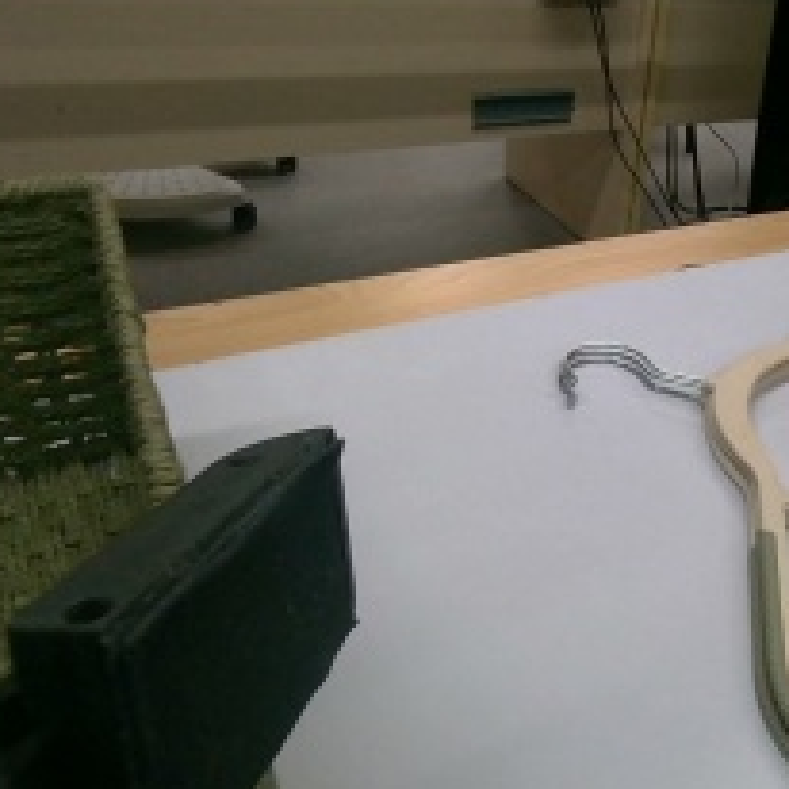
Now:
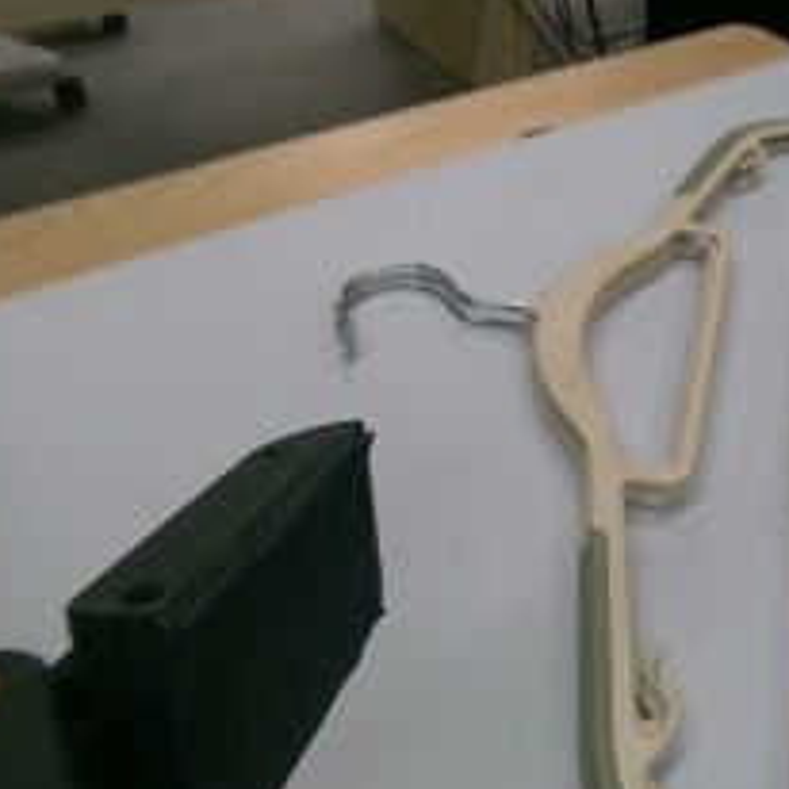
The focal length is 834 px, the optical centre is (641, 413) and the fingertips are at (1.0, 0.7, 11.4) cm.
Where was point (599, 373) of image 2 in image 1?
[760, 433]
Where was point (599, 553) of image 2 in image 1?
[769, 546]
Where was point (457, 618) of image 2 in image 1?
[660, 581]
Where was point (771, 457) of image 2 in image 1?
out of view
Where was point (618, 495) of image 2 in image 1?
[781, 512]
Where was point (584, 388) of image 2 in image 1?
[752, 440]
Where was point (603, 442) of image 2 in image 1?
[768, 476]
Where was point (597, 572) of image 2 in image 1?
[768, 558]
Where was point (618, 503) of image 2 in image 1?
[782, 517]
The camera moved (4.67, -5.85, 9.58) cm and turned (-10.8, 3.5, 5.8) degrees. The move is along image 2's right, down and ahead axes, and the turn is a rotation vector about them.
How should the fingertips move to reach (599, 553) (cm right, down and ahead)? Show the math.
Same point in image 1: (769, 546)
Lens distortion: small
Without the rotation = (769, 546) rotated by (10.8, -3.5, -5.8) degrees = (721, 377)
Parallax in y = 377 − 553 = -176 px
Pixels from centre = 377 − 413 = -36 px
Depth = (focal length × move down − pixels from centre × move ahead) / parallax = (834 × (-5.85) − (-36) × 9.58) / (-176) = (-4878.9 − (-344.88)) / (-176) = -4534.02 / (-176) = 25.8 cm
Right of the camera = (x − centre x) × depth / focal length = (599 − 641) × 25.8 / 834 = -1.3 cm
Down from the camera = (y − centre y) × depth / focal length = (553 − 413) × 25.8 / 834 = 4.3 cm
Offset = (right, down, depth) − fingertips = (-1.3, 4.3, 25.8) − (1.0, 0.7, 11.4) = (-2.3, 3.6, 14.4) cm
Between the fingers? no
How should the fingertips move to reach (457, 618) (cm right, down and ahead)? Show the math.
Same point in image 1: (660, 581)
Lens distortion: small
Without the rotation = (660, 581) rotated by (10.8, -3.5, -5.8) degrees = (618, 422)
Parallax in y = 422 − 618 = -196 px
Pixels from centre = 422 − 413 = 9 px
Depth = (focal length × move down − pixels from centre × move ahead) / parallax = (834 × (-5.85) − 9 × 9.58) / (-196) = (-4878.9 − 86.22) / (-196) = -4965.12 / (-196) = 25.3 cm
Right of the camera = (x − centre x) × depth / focal length = (457 − 641) × 25.3 / 834 = -5.6 cm
Down from the camera = (y − centre y) × depth / focal length = (618 − 413) × 25.3 / 834 = 6.2 cm
Offset = (right, down, depth) − fingertips = (-5.6, 6.2, 25.3) − (1.0, 0.7, 11.4) = (-6.6, 5.5, 13.9) cm
Between the fingers? no
